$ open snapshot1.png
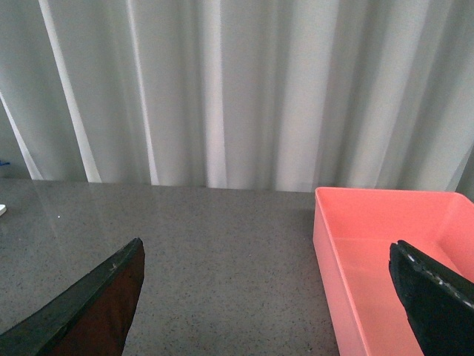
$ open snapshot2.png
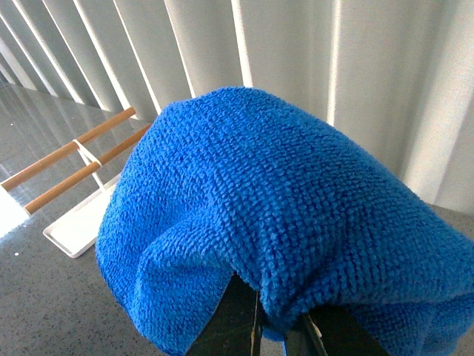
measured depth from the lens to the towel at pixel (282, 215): 0.069 m.
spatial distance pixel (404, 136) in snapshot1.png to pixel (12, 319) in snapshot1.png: 0.775 m.
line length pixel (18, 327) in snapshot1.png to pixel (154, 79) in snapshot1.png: 0.597 m.
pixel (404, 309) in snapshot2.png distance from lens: 0.081 m.
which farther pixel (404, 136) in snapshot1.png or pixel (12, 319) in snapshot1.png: Pixel (404, 136) in snapshot1.png.
